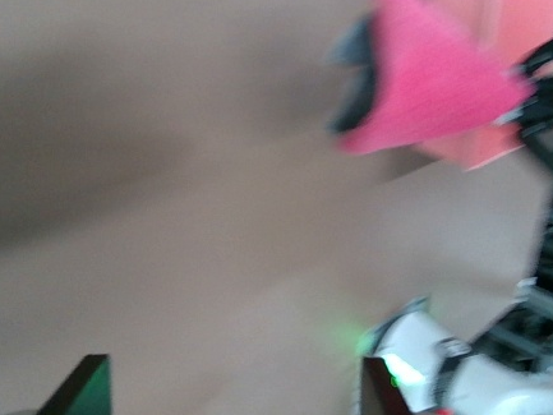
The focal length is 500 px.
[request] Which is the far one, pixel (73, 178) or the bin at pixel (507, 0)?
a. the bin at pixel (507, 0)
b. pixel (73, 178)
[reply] a.
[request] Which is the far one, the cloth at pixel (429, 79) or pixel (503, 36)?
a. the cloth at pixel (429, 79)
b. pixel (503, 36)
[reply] b.
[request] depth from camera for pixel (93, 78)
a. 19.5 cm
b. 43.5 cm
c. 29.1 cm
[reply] b.
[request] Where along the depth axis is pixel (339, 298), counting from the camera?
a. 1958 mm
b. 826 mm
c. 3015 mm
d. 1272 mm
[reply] b.
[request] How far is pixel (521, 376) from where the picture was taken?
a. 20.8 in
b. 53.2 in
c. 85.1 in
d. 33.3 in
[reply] d.
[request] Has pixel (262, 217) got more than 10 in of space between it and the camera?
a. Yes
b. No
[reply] a.
